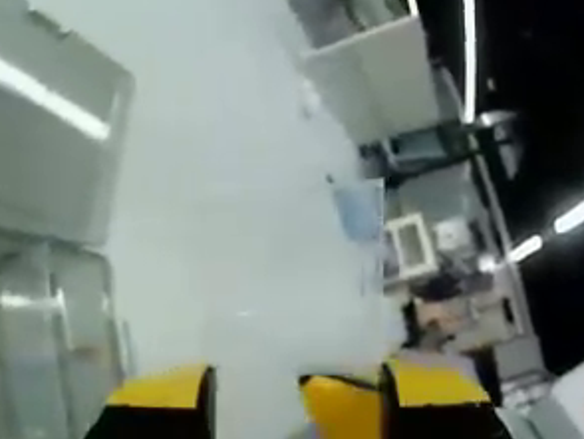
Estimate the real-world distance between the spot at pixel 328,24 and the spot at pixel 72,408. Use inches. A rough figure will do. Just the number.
63
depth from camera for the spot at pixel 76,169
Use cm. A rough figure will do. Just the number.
23
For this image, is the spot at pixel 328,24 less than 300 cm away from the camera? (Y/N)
Y
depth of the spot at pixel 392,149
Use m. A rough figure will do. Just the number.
2.09
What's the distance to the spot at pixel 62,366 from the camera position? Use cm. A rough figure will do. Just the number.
18
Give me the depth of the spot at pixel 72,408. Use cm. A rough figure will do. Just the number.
18
